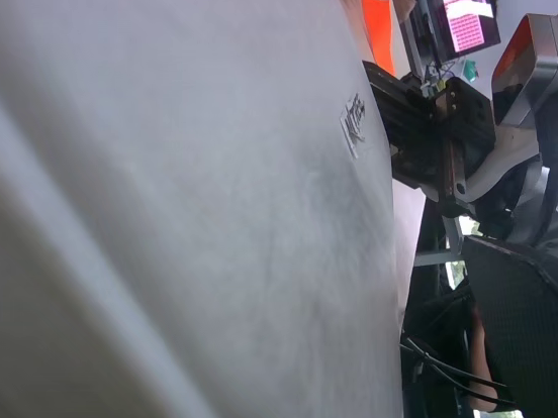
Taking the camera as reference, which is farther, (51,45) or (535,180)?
(535,180)

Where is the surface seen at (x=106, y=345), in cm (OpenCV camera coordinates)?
(-2.6, 2.1, 6.1)

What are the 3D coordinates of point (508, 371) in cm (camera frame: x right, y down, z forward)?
(4.6, 3.3, 7.7)

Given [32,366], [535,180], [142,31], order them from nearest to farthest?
[32,366]
[142,31]
[535,180]

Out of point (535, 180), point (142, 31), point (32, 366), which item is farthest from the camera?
point (535, 180)

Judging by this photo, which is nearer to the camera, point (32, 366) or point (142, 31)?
point (32, 366)

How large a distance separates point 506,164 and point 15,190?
20.0 cm

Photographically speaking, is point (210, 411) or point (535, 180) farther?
point (535, 180)

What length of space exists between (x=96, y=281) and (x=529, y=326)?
0.07 meters

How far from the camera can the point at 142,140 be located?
7.5 centimetres

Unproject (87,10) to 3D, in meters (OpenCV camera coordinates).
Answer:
(-0.034, -0.035, 0.072)

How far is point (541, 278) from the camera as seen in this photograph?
0.07 metres

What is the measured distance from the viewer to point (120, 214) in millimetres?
67

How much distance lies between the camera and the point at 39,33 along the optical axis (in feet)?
0.20

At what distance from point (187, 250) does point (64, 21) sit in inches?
1.72

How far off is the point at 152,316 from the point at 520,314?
6.8 cm

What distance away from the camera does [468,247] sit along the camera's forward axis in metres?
0.10

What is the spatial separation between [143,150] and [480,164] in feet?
0.59

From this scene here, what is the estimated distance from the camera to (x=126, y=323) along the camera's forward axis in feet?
0.21

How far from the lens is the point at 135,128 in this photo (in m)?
0.07

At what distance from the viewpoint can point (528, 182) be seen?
198 mm

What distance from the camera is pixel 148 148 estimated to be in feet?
0.25
